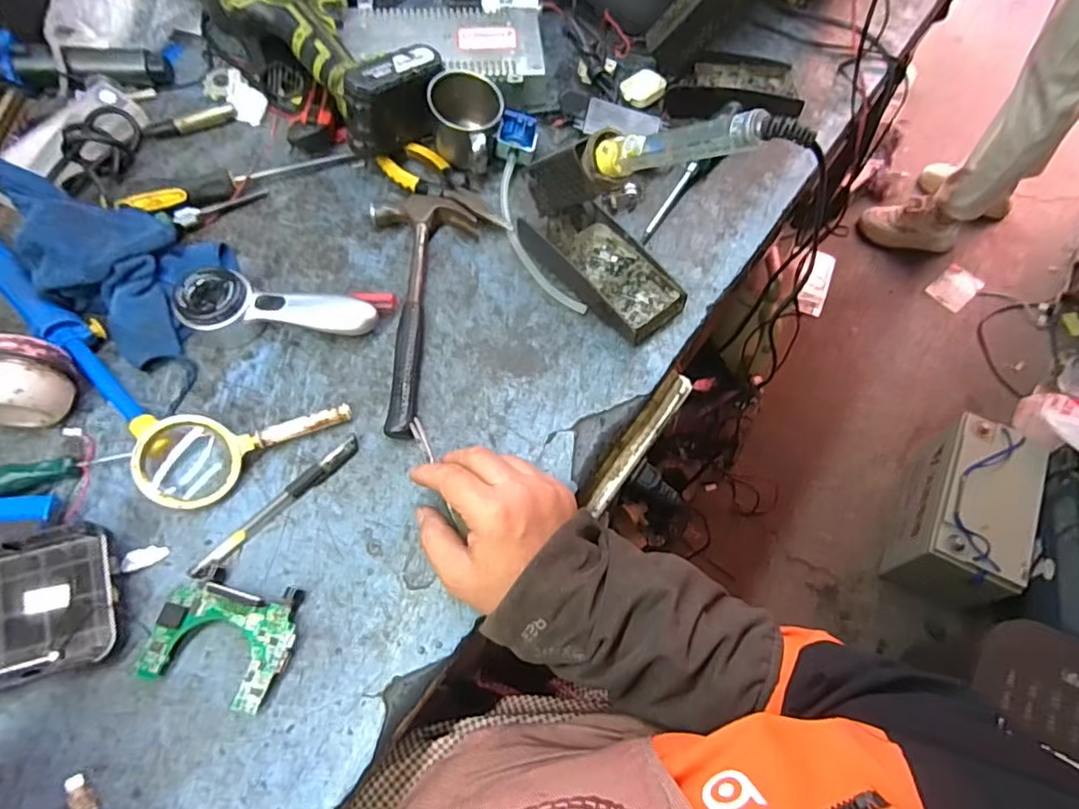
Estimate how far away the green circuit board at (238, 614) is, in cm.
40.4
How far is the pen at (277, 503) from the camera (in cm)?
45.0
